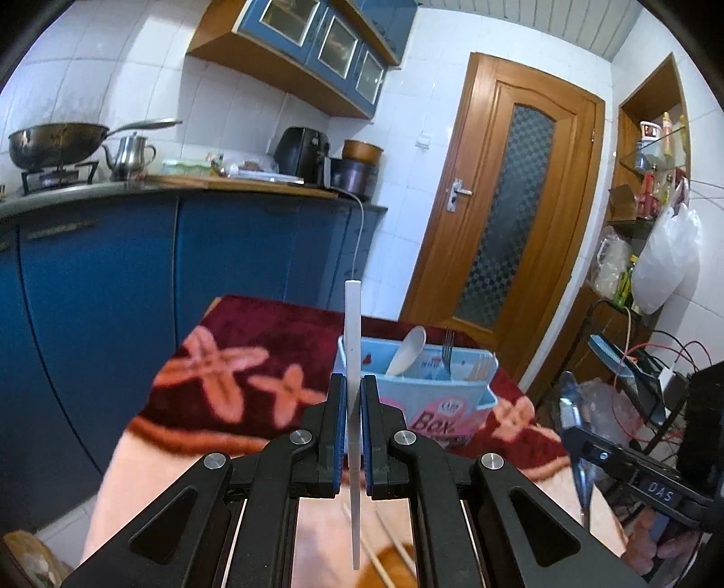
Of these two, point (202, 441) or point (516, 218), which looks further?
point (516, 218)

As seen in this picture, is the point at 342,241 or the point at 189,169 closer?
the point at 189,169

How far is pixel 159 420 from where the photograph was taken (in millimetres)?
220

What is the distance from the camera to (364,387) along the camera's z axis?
4.43 inches

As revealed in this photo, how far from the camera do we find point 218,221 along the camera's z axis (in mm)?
620

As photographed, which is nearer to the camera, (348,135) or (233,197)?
(233,197)

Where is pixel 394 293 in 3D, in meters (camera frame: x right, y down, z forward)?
(0.233, -0.100, 1.687)

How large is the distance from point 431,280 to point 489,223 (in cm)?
44.6

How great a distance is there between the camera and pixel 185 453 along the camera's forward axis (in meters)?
0.20

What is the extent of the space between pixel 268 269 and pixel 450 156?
1.12 metres

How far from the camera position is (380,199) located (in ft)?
5.11

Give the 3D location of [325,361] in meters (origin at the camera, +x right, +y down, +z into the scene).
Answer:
(-0.044, 0.075, 0.400)

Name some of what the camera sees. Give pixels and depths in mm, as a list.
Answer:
- fork (447, 353): 294 mm
- light blue utensil holder (434, 393): 240 mm
- white spoon (409, 350): 274 mm
- white chopstick (353, 343): 118 mm
- wooden door (506, 217): 1251 mm

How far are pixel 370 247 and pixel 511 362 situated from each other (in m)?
1.10

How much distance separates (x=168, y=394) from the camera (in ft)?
0.83

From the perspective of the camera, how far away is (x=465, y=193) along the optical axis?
125.6 cm

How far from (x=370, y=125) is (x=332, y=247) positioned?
0.89m

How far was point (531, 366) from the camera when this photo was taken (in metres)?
1.41
